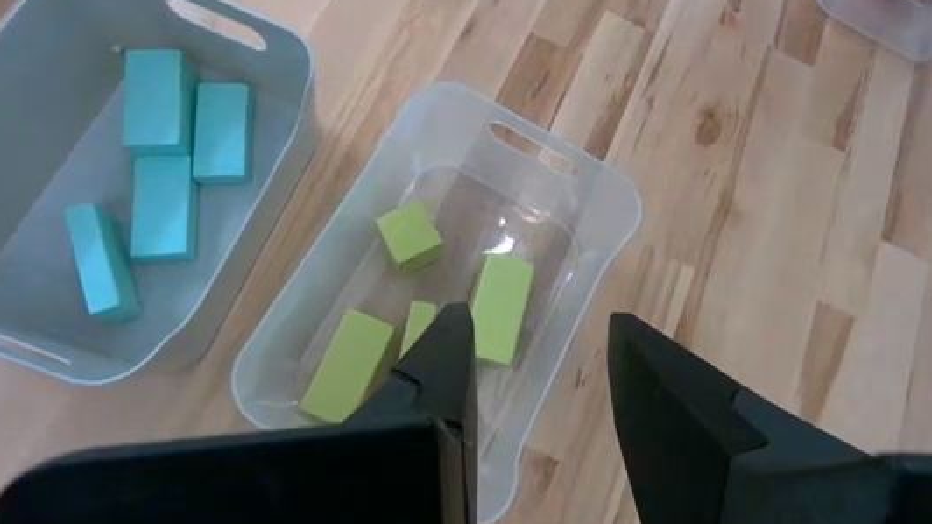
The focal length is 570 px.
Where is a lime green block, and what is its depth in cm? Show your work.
Pixel: (505, 283)
Edges: (486, 358), (510, 256)
Size in the image = √((510 - 486)² + (358 - 256)²) = 105 px
Actual size ≈ 6.1 cm
Depth = focal length · actual size / size in the image = 570 · 6.1 / 105 = 33.1 cm
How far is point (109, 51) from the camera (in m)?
0.33
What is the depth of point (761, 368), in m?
0.39
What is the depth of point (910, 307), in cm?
42.3
